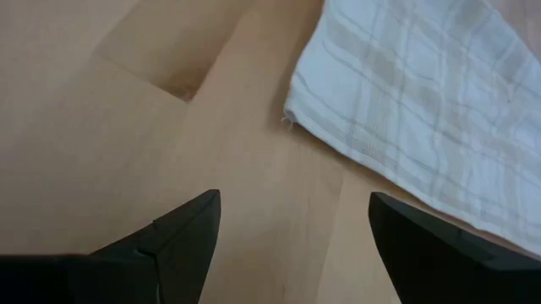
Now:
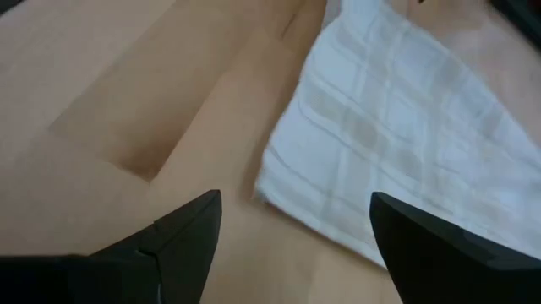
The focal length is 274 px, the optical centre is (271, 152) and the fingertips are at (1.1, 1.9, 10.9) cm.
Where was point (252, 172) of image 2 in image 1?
[282, 95]
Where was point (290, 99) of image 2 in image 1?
[314, 29]
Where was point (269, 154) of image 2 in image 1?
[296, 79]
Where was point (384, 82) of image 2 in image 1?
[403, 20]
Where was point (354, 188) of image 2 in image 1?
[376, 118]
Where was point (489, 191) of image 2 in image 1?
[508, 130]
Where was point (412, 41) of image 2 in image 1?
out of view
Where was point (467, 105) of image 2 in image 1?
[488, 46]
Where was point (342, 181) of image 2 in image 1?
[364, 111]
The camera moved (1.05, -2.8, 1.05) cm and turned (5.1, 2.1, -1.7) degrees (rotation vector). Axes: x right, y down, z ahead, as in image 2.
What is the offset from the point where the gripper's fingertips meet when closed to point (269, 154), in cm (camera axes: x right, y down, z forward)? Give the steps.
Same point in image 1: (296, 79)
Lens distortion: small
With the camera's turn undone = (296, 79) rotated by (-5.1, -2.1, 1.7) degrees = (287, 105)
Shift in y = 105 - 154 = -49 px
Pixels from centre = 105 - 152 = -47 px
Depth = (focal length * move down - pixels from centre * move ahead) / shift = (274 * (-2.8) - (-47) * 1.05) / (-49) = (-767.2 - (-49.35)) / (-49) = -717.85 / (-49) = 14.7 cm
Right of the camera = (x - centre x) * depth / focal length = (269 - 271) * 14.7 / 274 = -0.1 cm
Down from the camera = (y - centre y) * depth / focal length = (154 - 152) * 14.7 / 274 = 0.1 cm
Offset = (right, down, depth) - fingertips = (-0.1, 0.1, 14.7) - (1.1, 1.9, 10.9) = (-1.2, -1.8, 3.8) cm
Between the fingers? no
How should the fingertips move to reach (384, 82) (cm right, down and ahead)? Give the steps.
Same point in image 1: (403, 20)
Lens distortion: small
With the camera's turn undone = (403, 20) rotated by (-5.1, -2.1, 1.7) degrees = (390, 54)
Shift in y = 54 - 82 = -28 px
Pixels from centre = 54 - 152 = -98 px
Depth = (focal length * move down - pixels from centre * move ahead) / shift = (274 * (-2.8) - (-98) * 1.05) / (-28) = (-767.2 - (-102.9)) / (-28) = -664.3 / (-28) = 23.7 cm
Right of the camera = (x - centre x) * depth / focal length = (384 - 271) * 23.7 / 274 = 9.8 cm
Down from the camera = (y - centre y) * depth / focal length = (82 - 152) * 23.7 / 274 = -6.1 cm
Offset = (right, down, depth) - fingertips = (9.8, -6.1, 23.7) - (1.1, 1.9, 10.9) = (8.7, -8.0, 12.8) cm
Between the fingers? no
